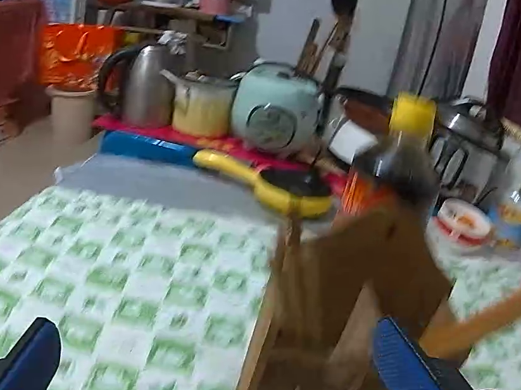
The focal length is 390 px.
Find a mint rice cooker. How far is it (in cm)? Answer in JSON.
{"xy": [276, 116], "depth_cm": 88.8}
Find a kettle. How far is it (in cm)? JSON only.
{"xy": [147, 85], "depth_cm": 96.4}
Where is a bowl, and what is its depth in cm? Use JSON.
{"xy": [463, 220], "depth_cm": 68.9}
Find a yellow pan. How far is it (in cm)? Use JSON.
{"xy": [280, 182], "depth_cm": 71.7}
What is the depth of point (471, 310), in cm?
48.9
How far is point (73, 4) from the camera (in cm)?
196.1
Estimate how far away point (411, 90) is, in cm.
202.1
